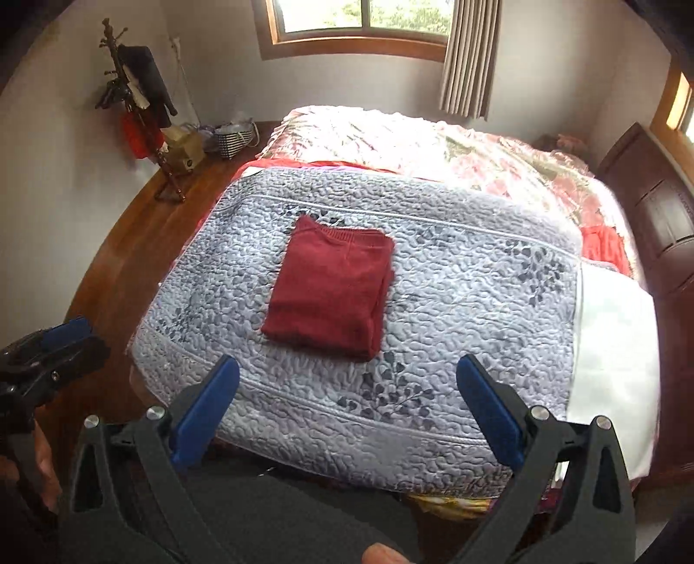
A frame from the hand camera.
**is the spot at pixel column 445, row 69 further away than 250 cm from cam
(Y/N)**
N

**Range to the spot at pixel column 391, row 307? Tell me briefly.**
54.4 cm.

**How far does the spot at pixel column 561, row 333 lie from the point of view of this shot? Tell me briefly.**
The depth is 47.8 cm.

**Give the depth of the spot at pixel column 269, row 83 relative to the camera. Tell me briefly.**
Approximately 166.1 cm.

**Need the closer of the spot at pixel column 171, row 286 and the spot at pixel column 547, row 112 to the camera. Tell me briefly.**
The spot at pixel column 171, row 286, by the look of it.

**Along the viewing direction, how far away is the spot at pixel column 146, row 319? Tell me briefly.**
It's 65.1 cm away.

